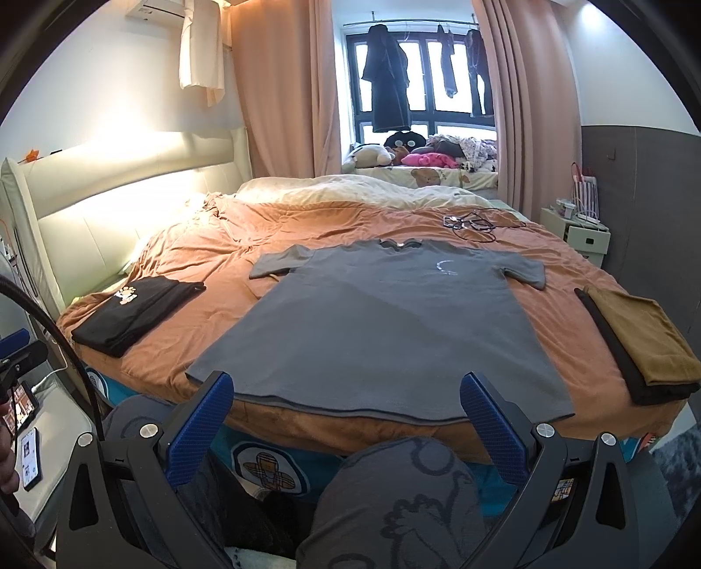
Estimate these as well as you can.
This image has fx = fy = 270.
[INFO] sensor-to-point <274, 260> distance: 80.0 centimetres
[INFO] depth at point <267, 101>: 142.2 centimetres
[INFO] point <515, 134> distance from viewpoint: 130.4 centimetres
[INFO] depth to point <169, 114>: 100.2 centimetres
[INFO] distance point <274, 260> to point <357, 376>: 54.9 centimetres
[INFO] point <169, 114>–point <515, 134> distance: 201.5 centimetres
[INFO] point <357, 376> observed depth: 34.5 centimetres
